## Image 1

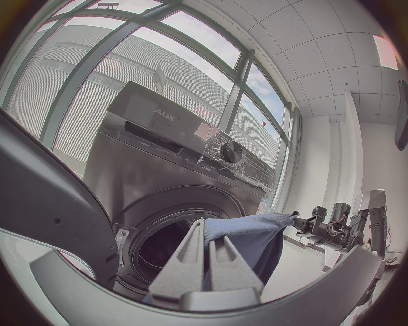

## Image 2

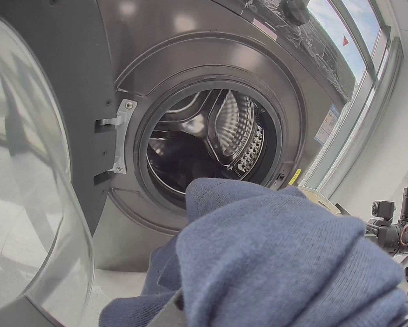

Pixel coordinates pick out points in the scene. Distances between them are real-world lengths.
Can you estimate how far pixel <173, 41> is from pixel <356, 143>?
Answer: approximately 233.8 centimetres
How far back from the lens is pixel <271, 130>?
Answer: approximately 31.3 centimetres
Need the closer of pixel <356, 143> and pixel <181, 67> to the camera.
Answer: pixel <181, 67>
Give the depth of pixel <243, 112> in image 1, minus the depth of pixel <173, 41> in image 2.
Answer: 114.6 centimetres
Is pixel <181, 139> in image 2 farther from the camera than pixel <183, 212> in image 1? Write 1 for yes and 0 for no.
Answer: 1
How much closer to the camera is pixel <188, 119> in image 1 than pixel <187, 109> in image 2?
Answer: 28.2 centimetres
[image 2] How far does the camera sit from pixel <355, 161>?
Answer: approximately 146.1 centimetres
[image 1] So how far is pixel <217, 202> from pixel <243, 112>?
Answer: approximately 137.9 centimetres
